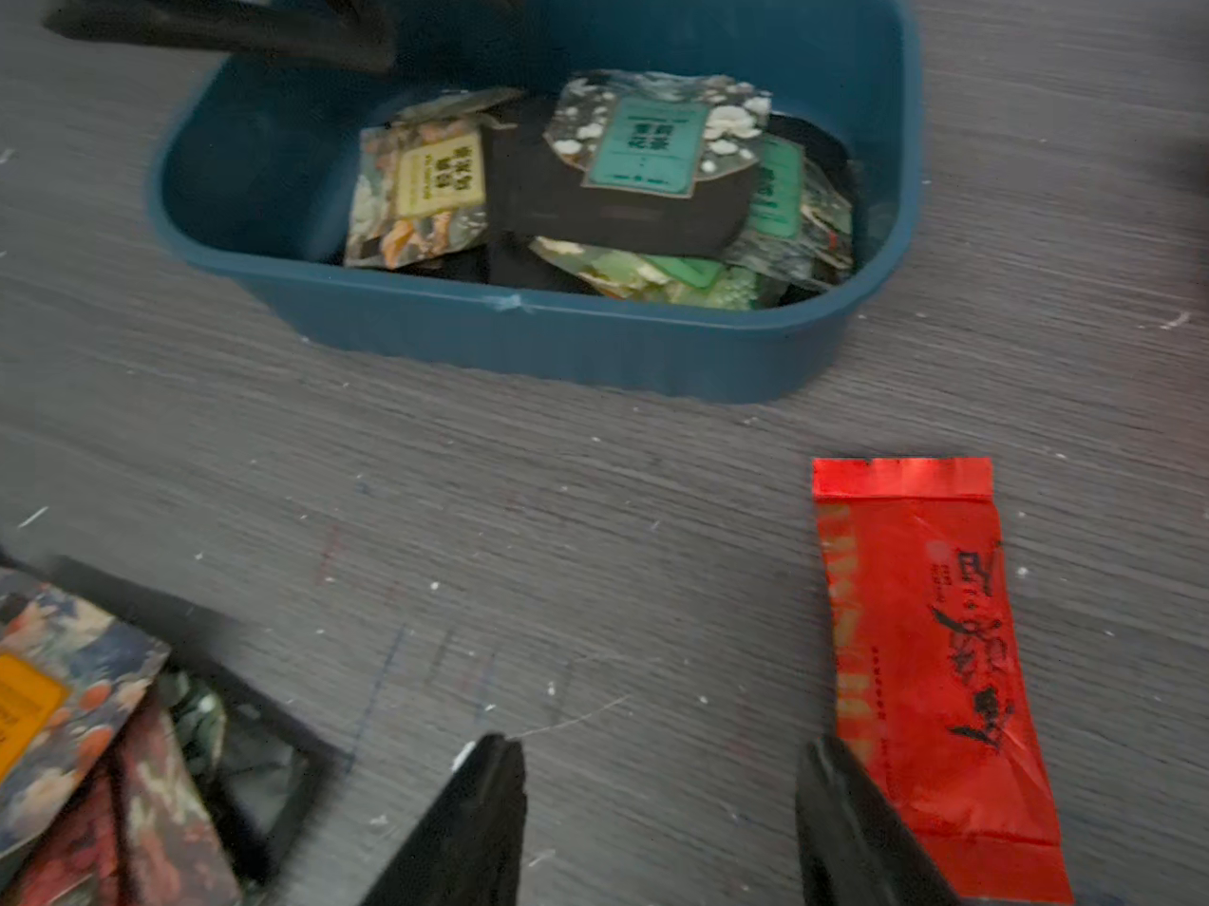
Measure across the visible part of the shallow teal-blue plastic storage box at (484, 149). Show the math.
Actual span ≈ 24.1 cm
Edges: (175, 123), (923, 188)
Apparent span = √((923 − 175)² + (188 − 123)²) = 751 px
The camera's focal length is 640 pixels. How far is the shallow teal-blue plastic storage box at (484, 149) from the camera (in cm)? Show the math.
Distance from the camera = focal length × actual span / apparent span = 640 × 24.1 / 751 = 20.5 cm
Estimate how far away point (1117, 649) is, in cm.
18.1
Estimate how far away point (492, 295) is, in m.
0.172
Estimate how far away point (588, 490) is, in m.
0.215
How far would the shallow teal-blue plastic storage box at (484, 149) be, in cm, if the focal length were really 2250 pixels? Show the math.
Distance from the camera = focal length × actual span / apparent span = 2250 × 24.1 / 751 = 72.2 cm
